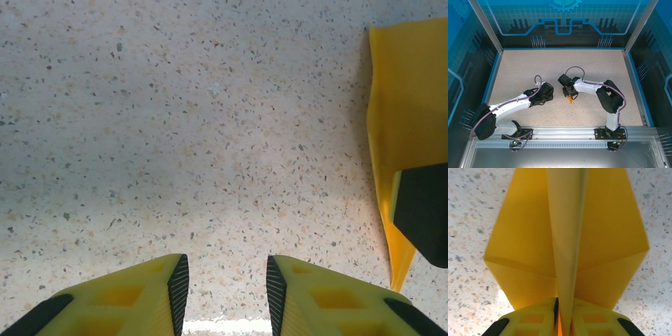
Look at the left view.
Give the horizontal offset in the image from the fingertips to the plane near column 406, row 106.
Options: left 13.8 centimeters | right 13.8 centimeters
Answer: right 13.8 centimeters
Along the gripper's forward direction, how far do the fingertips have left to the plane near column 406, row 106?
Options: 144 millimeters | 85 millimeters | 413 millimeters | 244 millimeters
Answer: 144 millimeters
